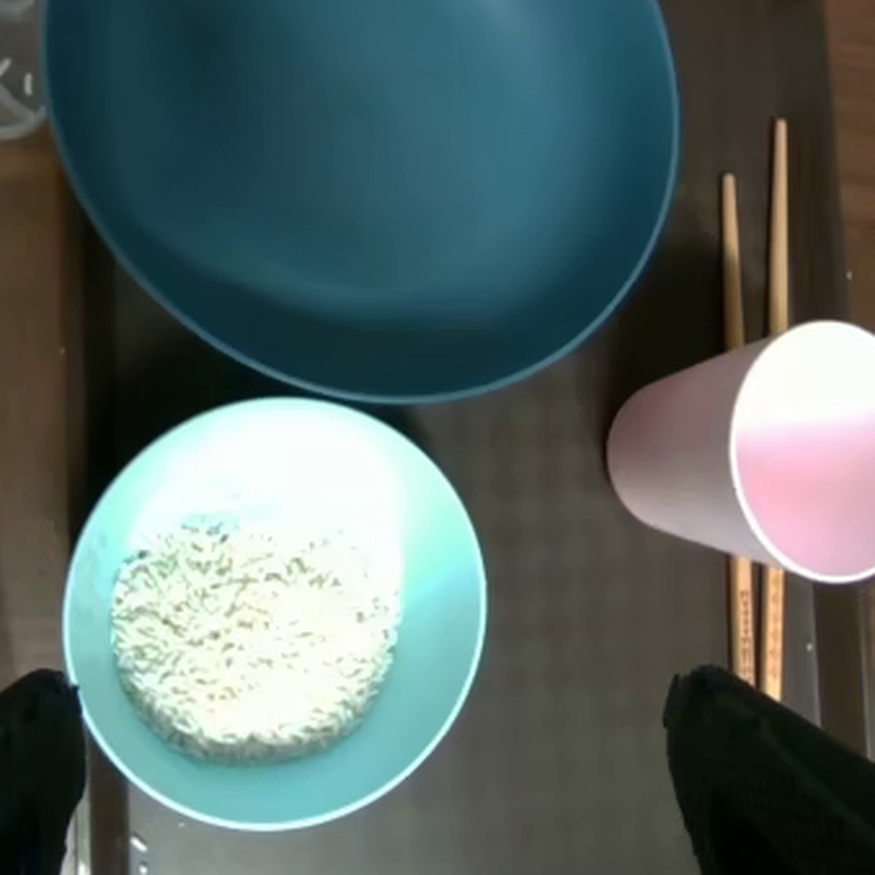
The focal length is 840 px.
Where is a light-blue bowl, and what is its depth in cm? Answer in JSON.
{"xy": [274, 458], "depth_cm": 27.0}
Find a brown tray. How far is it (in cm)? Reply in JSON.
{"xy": [538, 798], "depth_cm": 30.3}
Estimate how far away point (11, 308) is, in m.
0.264
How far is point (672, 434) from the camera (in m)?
0.272
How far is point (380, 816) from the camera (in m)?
0.286
